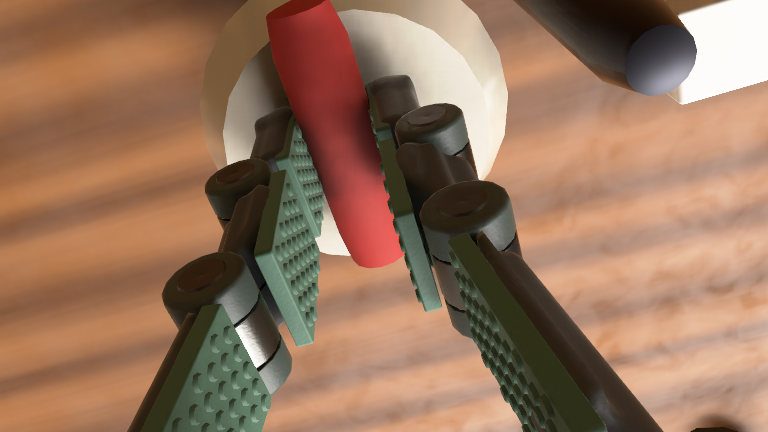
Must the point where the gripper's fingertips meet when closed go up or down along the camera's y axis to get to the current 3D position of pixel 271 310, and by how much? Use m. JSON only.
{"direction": "down", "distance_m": 0.033}

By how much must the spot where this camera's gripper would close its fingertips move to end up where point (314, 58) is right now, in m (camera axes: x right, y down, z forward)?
(-0.007, -0.024, -0.013)

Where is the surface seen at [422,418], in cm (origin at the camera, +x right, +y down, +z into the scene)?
(2.6, 13.7, 44.1)

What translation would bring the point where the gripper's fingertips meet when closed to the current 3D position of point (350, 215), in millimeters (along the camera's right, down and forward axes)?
(1, 14, 10)

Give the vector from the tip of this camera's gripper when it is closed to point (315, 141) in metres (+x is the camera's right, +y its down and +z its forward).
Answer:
(-0.008, -0.006, 0.000)

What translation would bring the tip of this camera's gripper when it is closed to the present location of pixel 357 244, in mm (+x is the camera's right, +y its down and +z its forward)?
(2, 22, 16)

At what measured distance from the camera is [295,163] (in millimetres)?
156

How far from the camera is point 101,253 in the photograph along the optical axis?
359 mm

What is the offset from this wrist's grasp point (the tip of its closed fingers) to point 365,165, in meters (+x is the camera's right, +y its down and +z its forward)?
(0.005, 0.000, 0.003)

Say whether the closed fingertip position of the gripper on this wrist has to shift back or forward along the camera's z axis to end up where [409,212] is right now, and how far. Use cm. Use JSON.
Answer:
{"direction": "back", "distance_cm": 5.3}

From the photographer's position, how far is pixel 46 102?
31.4cm

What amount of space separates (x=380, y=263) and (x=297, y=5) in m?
0.075

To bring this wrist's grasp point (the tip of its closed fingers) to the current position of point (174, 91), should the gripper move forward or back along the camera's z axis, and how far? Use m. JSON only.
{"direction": "forward", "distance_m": 0.146}

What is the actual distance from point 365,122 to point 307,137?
0.016m

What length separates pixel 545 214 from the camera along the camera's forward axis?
366mm

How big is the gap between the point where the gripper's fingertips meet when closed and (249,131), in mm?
38

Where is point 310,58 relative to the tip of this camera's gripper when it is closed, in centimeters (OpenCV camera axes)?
(-0.8, -2.4, -1.4)

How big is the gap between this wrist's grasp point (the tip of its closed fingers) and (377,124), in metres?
0.020

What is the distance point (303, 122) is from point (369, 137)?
0.69 inches

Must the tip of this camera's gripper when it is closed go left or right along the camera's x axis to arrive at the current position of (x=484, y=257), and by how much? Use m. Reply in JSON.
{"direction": "right", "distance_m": 0.025}
